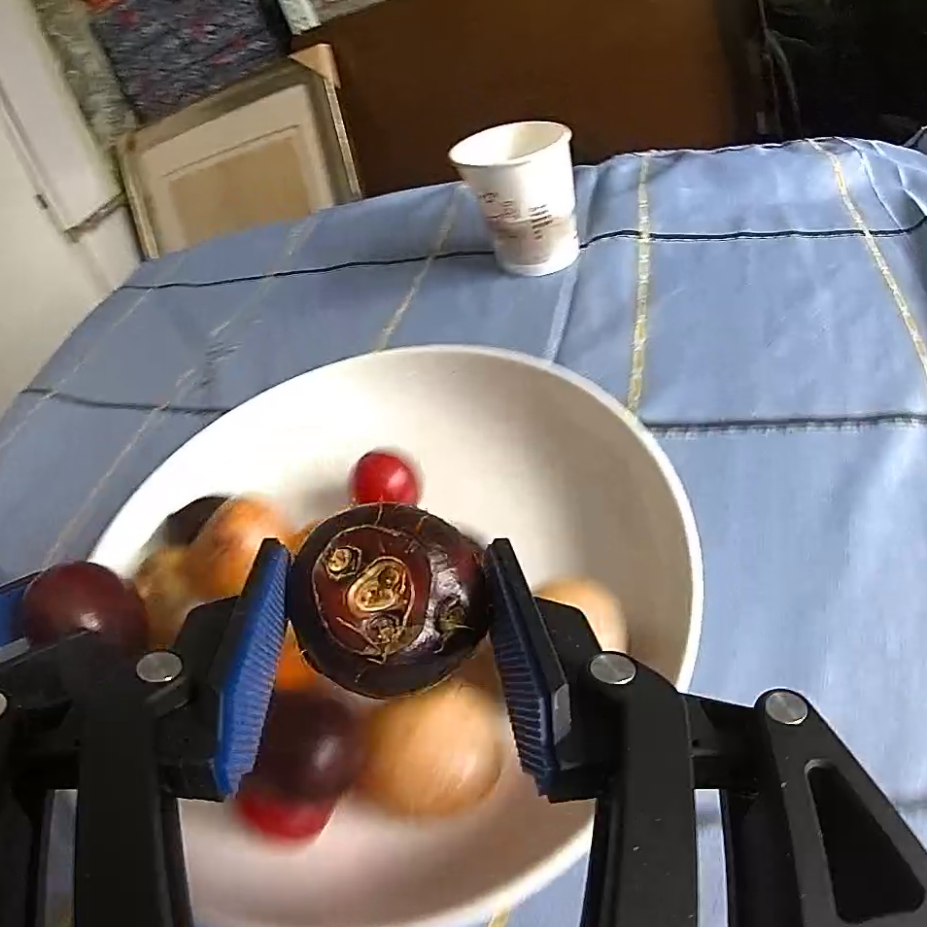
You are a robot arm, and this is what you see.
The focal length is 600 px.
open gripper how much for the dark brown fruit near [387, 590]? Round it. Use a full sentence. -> The span of the dark brown fruit near [387, 590] from edge to edge is 0.04 metres.
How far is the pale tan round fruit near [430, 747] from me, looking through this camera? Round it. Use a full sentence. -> The distance from the camera to the pale tan round fruit near [430, 747] is 0.15 metres.
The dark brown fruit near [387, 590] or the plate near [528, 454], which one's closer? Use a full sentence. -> Comparing the plate near [528, 454] with the dark brown fruit near [387, 590], the nearer to the camera is the dark brown fruit.
